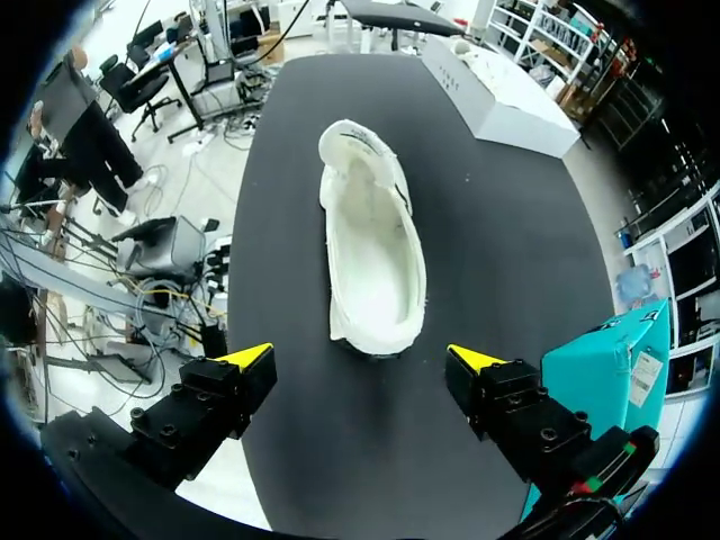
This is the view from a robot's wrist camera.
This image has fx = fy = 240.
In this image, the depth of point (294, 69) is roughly 44 cm.
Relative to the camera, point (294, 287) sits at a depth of 27 cm.
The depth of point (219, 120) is 137 cm.
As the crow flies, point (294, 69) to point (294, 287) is 57 cm.
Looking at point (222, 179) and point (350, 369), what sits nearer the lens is point (350, 369).
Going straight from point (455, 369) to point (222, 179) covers 154 cm.
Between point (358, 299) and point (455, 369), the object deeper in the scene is point (358, 299).
